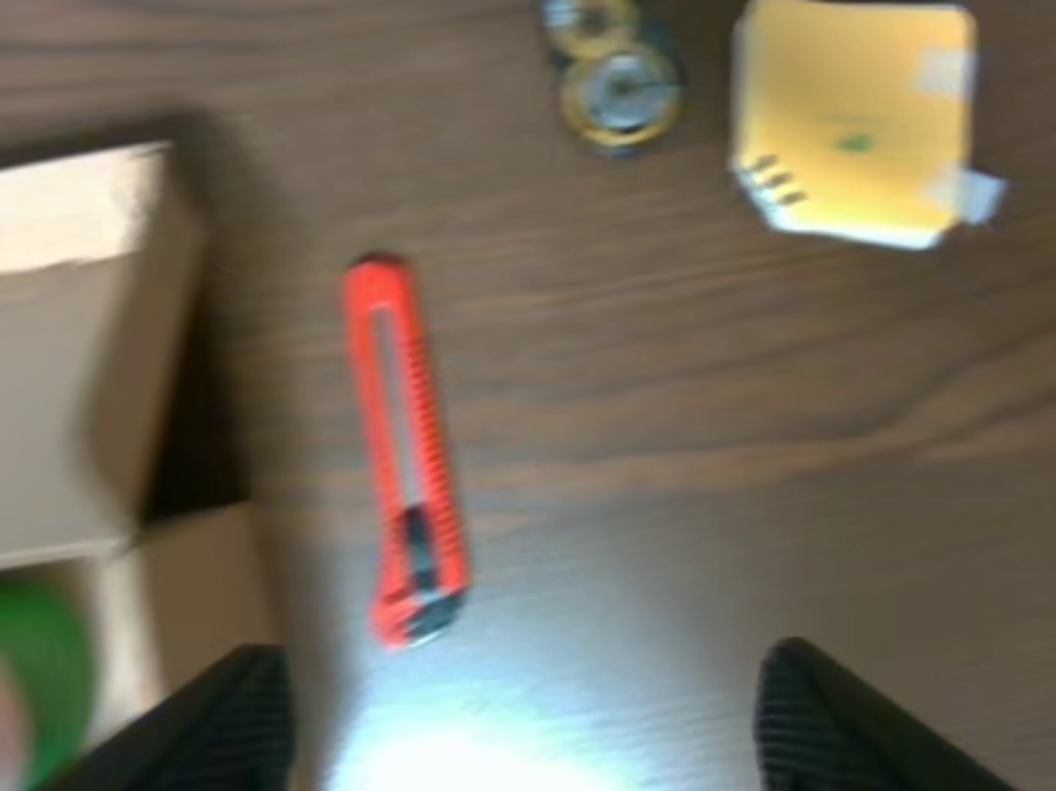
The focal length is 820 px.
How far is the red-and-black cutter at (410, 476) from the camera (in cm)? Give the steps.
Physical span ≈ 14.9 cm
Edges: (391, 255), (424, 638)
Apparent span = √((424 - 391)² + (638 - 255)²) = 384 px
Distance = focal length · physical span / apparent span = 820 · 14.9 / 384 = 31.8 cm
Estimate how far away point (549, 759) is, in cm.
32.5
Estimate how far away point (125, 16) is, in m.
0.325
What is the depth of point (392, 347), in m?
0.314
